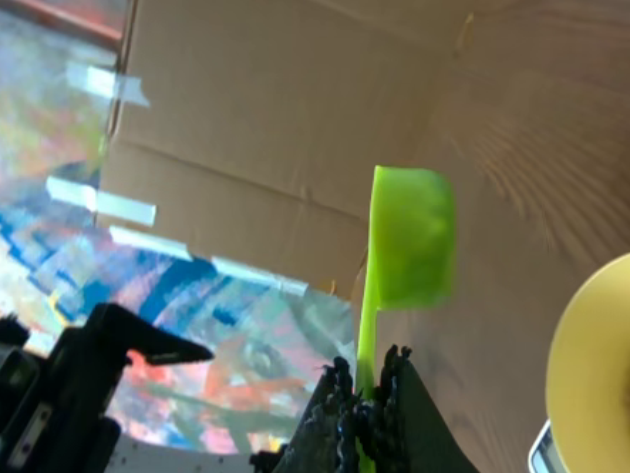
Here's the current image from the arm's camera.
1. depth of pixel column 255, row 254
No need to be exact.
1076 mm
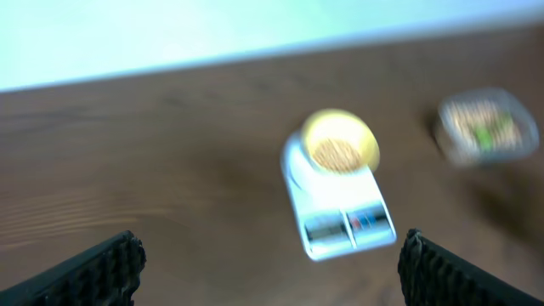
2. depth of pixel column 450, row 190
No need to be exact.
507 mm
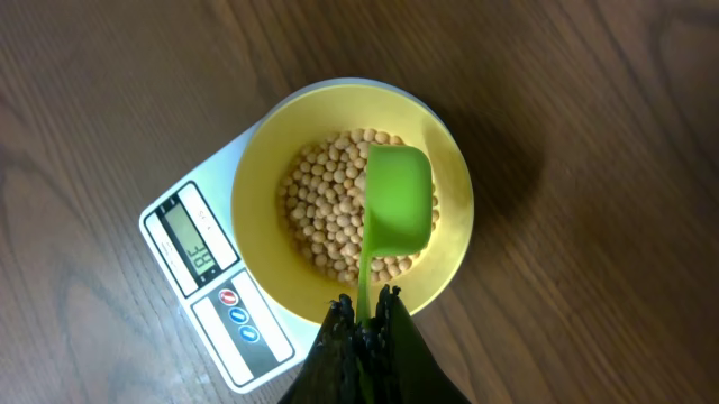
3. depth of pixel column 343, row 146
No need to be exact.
211 mm
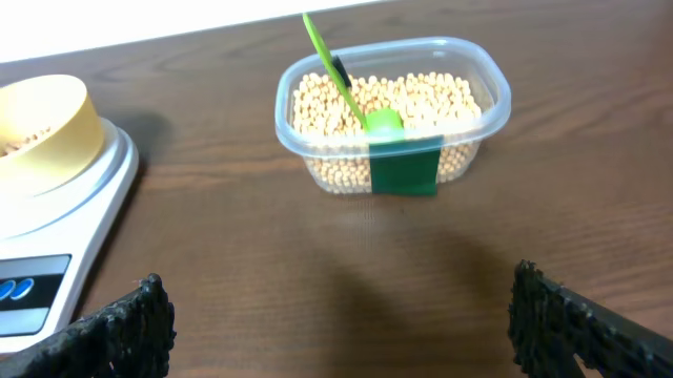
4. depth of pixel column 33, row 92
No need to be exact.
300 mm
